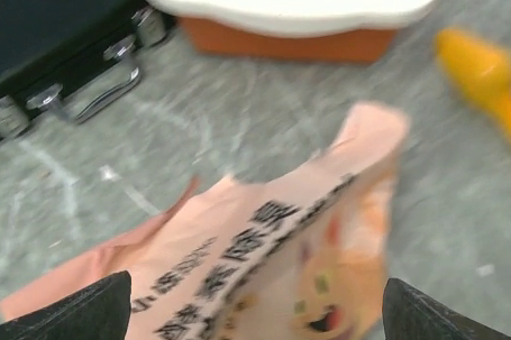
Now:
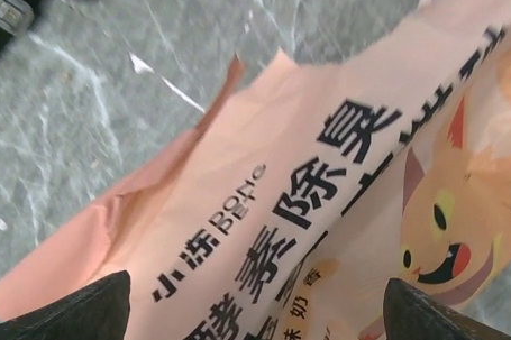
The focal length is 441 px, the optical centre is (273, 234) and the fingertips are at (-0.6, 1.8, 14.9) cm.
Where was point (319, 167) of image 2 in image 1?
[252, 233]
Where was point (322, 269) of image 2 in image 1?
[248, 301]
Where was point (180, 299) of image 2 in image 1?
[152, 310]
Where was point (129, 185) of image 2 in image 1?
[118, 241]
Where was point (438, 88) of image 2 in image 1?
[321, 198]
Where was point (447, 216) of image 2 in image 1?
[327, 285]
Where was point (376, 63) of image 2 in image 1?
[287, 184]
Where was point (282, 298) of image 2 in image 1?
[225, 306]
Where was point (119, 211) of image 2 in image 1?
[109, 257]
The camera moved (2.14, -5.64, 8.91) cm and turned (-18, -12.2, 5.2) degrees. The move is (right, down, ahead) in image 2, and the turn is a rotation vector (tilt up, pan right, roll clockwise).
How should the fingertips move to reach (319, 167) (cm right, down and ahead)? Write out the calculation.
Same point in image 1: (252, 233)
Lens distortion: small
Corrected for the turn = (252, 233) rotated by (18, 12.2, -5.2) degrees = (342, 86)
Disparity in y = 86 - 167 = -81 px
Pixels from centre = 86 - 234 = -148 px
Depth = (focal length * move down - pixels from centre * move ahead) / disparity = (441 * (-5.64) - (-148) * 8.91) / (-81) = (-2487.24 - (-1318.68)) / (-81) = -1168.56 / (-81) = 14.4 cm
Right of the camera = (x - centre x) * depth / focal length = (319 - 273) * 14.4 / 441 = 1.5 cm
Down from the camera = (y - centre y) * depth / focal length = (167 - 234) * 14.4 / 441 = -2.2 cm
Offset = (right, down, depth) - fingertips = (1.5, -2.2, 14.4) - (-0.6, 1.8, 14.9) = (2.1, -4.0, -0.5) cm
Between the fingers? no
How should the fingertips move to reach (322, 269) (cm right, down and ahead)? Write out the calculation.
Same point in image 1: (248, 301)
Lens distortion: small
Corrected for the turn = (248, 301) rotated by (18, 12.2, -5.2) degrees = (343, 159)
Disparity in y = 159 - 269 = -110 px
Pixels from centre = 159 - 234 = -75 px
Depth = (focal length * move down - pixels from centre * move ahead) / disparity = (441 * (-5.64) - (-75) * 8.91) / (-110) = (-2487.24 - (-668.25)) / (-110) = -1818.99 / (-110) = 16.5 cm
Right of the camera = (x - centre x) * depth / focal length = (322 - 273) * 16.5 / 441 = 1.8 cm
Down from the camera = (y - centre y) * depth / focal length = (269 - 234) * 16.5 / 441 = 1.3 cm
Offset = (right, down, depth) - fingertips = (1.8, 1.3, 16.5) - (-0.6, 1.8, 14.9) = (2.4, -0.5, 1.6) cm
Between the fingers? maybe
